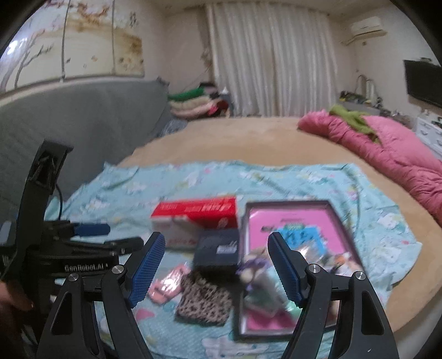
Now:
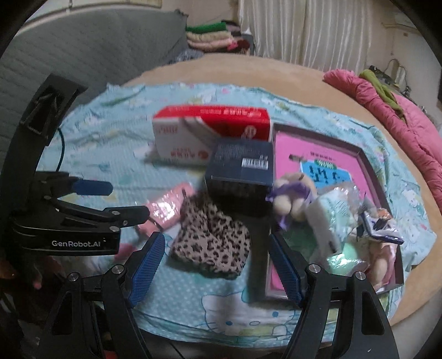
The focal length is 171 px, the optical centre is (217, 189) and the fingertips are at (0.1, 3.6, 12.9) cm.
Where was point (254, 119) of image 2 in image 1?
[225, 212]
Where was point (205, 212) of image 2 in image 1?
[198, 284]
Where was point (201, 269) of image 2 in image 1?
[198, 321]
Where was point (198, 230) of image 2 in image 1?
[193, 296]
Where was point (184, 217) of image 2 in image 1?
[183, 289]
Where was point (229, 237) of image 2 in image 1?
[215, 300]
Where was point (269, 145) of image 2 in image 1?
[237, 231]
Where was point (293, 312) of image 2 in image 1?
[268, 344]
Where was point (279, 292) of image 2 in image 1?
[255, 331]
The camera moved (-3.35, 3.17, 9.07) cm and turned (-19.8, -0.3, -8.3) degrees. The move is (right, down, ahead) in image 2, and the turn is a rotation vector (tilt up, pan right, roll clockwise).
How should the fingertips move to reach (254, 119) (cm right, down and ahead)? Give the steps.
In image 1: (225, 212)
Lens distortion: too large to triangulate
Depth ≈ 21.2 cm
Right of the camera ≈ 4.9 cm
Down from the camera ≈ -9.4 cm
From the fingertips = (right, down, depth) - fingertips = (4.9, -9.4, 21.2) - (0.1, 3.6, 12.9) = (4.8, -13.0, 8.3) cm
Between the fingers? no
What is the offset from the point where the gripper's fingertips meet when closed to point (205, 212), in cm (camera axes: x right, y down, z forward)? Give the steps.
In image 1: (198, 284)
Lens distortion: too large to triangulate
Depth ≈ 19.9 cm
Right of the camera = (x - centre x) * depth / focal length = (205 - 217) * 19.9 / 171 = -1.4 cm
Down from the camera = (y - centre y) * depth / focal length = (212 - 189) * 19.9 / 171 = 2.7 cm
From the fingertips = (right, down, depth) - fingertips = (-1.4, 2.7, 19.9) - (0.1, 3.6, 12.9) = (-1.5, -0.9, 7.0) cm
Between the fingers? no
